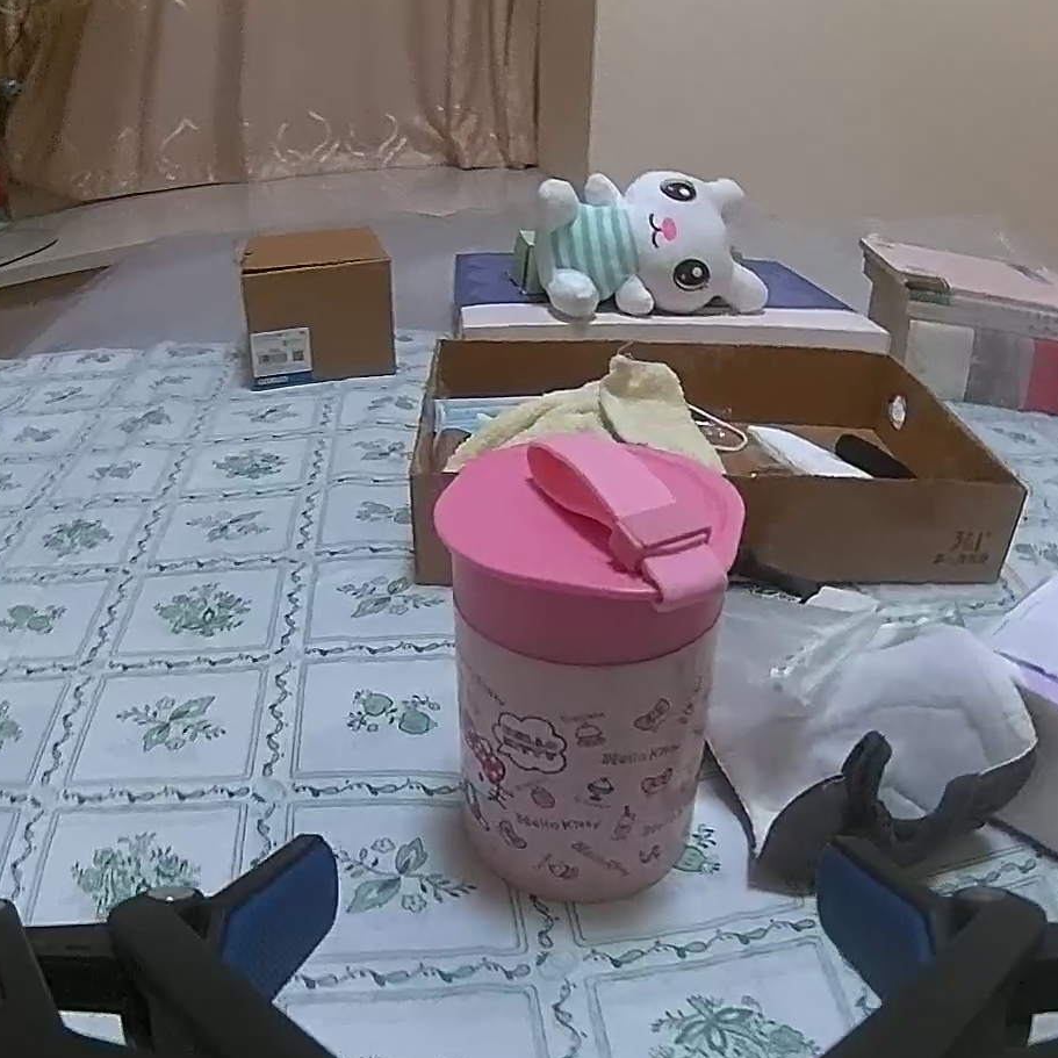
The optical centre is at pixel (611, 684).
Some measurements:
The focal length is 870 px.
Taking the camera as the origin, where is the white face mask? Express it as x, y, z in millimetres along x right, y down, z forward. 84, 16, 316
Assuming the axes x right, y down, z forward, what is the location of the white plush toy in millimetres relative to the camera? 60, -303, 621
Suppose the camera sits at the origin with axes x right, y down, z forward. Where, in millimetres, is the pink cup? 3, -24, 231
